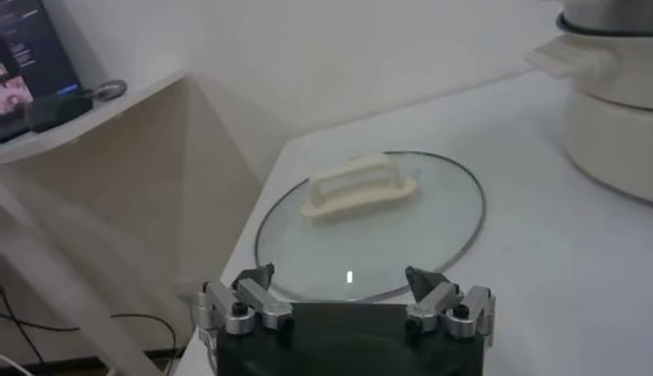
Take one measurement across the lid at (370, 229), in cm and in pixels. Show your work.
Physical size ≈ 25.1 cm
Edge pixels: (271, 263), (483, 192)
Apparent size = √((483 - 271)² + (263 - 192)²) = 224 px
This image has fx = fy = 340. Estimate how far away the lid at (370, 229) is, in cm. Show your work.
Distance = focal length × physical size / apparent size = 340 × 25.1 / 224 = 38.1 cm
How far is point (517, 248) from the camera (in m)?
0.294
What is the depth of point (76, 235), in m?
1.014
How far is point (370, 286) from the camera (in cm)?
31.6
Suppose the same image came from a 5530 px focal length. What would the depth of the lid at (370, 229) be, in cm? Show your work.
Distance = focal length × physical size / apparent size = 5530 × 25.1 / 224 = 619.7 cm
